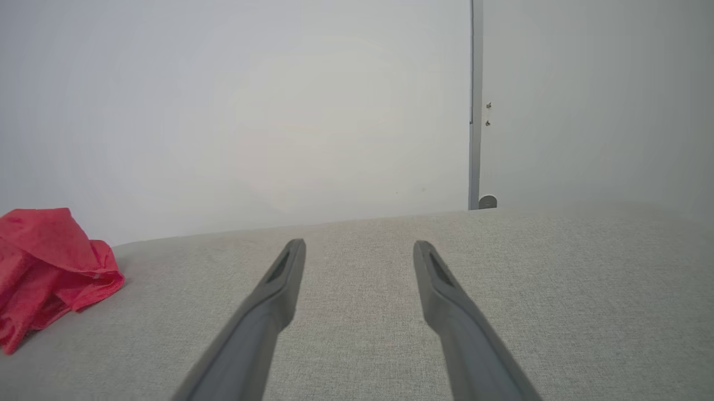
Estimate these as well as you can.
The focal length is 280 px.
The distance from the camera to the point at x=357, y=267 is 330 mm.
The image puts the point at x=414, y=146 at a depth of 608 mm.
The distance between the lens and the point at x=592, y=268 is 275 mm.
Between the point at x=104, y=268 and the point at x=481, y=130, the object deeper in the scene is the point at x=481, y=130.
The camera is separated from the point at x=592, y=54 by 523 mm.
